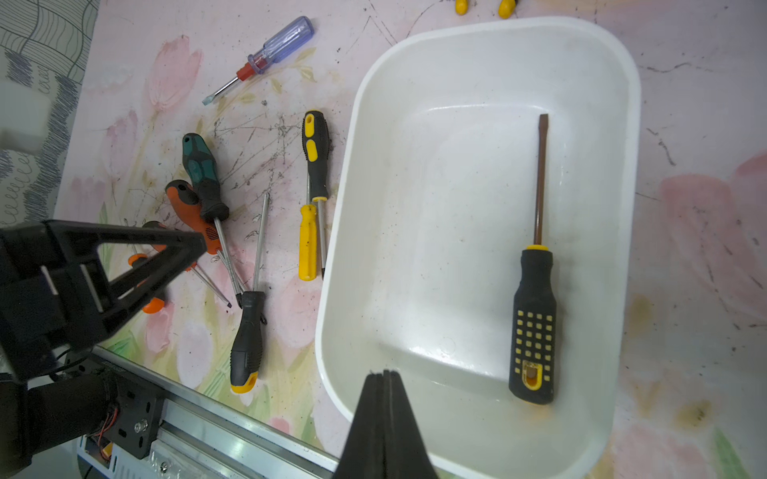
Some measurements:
To reach the black-and-yellow screwdriver @ [531, 375], does the orange screwdriver @ [209, 283] need to go left or right, judging by the image?
Right.
With respect to the camera, is the orange screwdriver @ [209, 283] moved farther or closer when it's brought to the black-and-yellow screwdriver @ [531, 375]?
Closer.
As seen in the frame, should the orange screwdriver @ [209, 283] be carried up or down to reach the black-and-yellow screwdriver @ [531, 375]?
Down.
